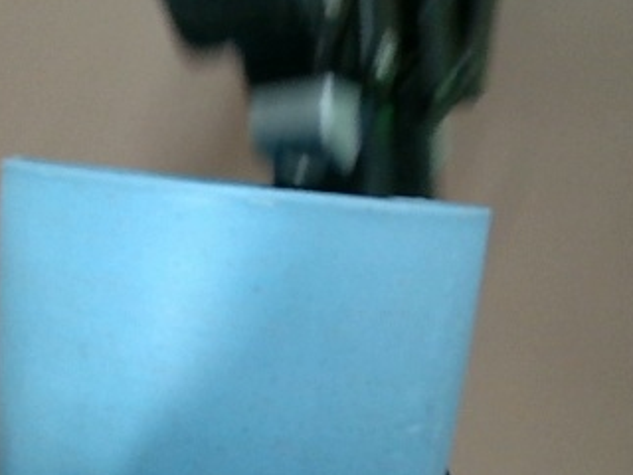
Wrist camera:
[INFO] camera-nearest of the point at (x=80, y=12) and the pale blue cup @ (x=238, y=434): the pale blue cup @ (x=238, y=434)
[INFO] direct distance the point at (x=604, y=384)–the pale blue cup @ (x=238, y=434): 44.9 cm
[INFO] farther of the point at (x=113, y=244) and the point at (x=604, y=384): the point at (x=604, y=384)
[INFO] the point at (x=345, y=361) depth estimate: 12.5 cm
